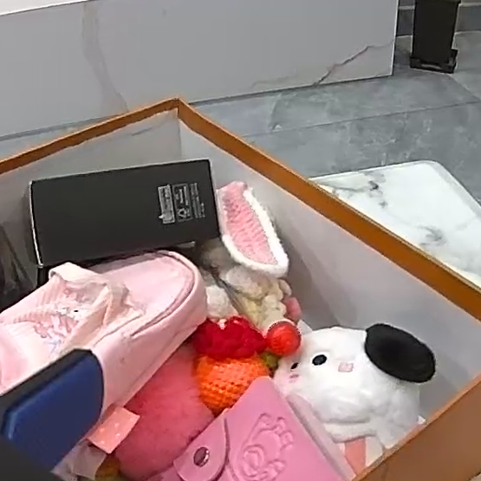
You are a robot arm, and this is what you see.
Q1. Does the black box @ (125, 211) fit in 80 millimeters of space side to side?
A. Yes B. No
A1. A. Yes

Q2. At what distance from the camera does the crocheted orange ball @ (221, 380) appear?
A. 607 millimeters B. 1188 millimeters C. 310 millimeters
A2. C. 310 millimeters

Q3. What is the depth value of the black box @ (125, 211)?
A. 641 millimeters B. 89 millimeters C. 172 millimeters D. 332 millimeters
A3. D. 332 millimeters

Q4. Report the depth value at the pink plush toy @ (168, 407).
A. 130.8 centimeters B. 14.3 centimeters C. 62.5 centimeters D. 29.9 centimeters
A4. D. 29.9 centimeters

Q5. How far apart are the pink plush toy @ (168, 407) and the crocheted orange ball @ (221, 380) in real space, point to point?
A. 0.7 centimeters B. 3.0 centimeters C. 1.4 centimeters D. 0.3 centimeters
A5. B. 3.0 centimeters

